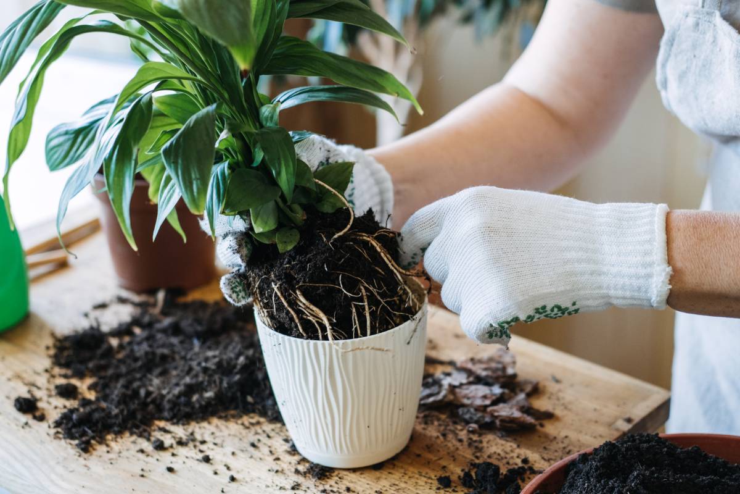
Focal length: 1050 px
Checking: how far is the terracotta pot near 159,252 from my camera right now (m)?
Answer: around 0.941 metres
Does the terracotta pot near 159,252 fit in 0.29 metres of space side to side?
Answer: yep
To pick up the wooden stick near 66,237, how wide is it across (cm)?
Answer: around 1.4 centimetres
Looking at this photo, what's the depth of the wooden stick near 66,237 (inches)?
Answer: around 41.5 inches
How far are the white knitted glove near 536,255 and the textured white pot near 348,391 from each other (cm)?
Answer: around 15.0 centimetres
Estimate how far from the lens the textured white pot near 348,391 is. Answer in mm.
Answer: around 680 millimetres
